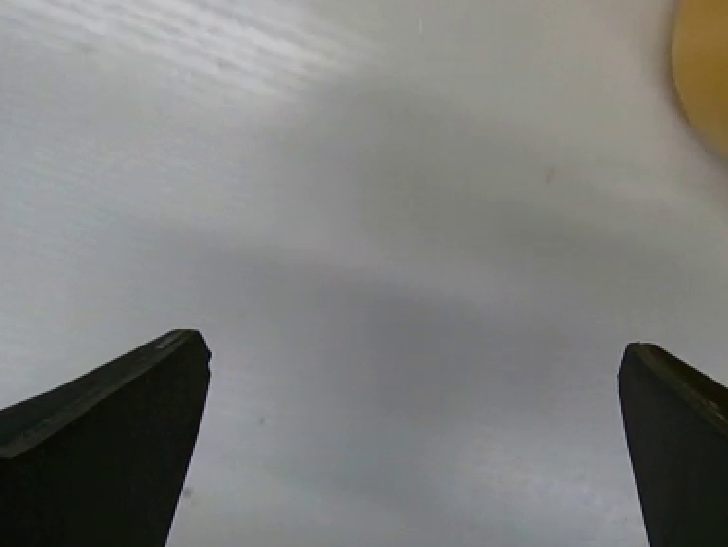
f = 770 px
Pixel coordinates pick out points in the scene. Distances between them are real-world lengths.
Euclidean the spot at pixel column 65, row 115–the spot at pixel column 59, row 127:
0.004m.
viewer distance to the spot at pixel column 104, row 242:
0.248m.
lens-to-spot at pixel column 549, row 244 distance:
0.254m.
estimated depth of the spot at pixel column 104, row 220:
0.246m.
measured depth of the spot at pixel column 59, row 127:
0.240m.
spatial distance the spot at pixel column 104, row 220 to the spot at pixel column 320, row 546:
0.133m.
